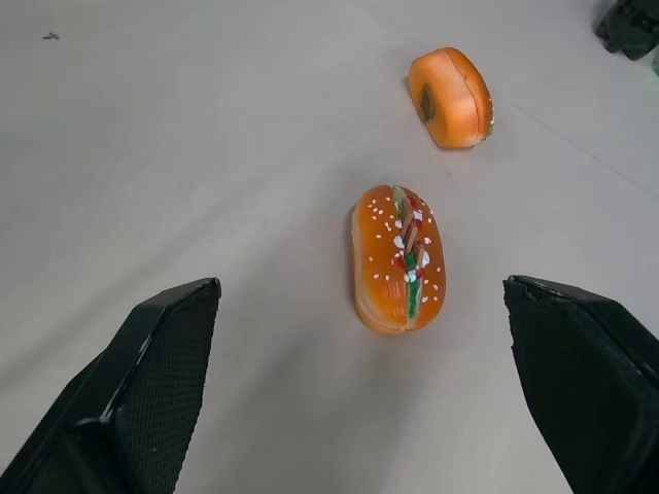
Does the gap between the lens and the point at column 444, row 72 exceed 200 millimeters? (Y/N)

Y

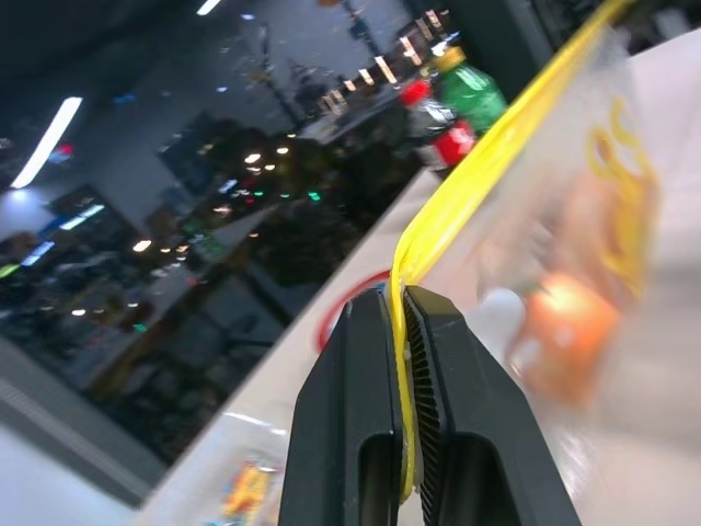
Does the gap between the lens and the point at column 68, row 495 exceed 800 millimeters? (Y/N)

N

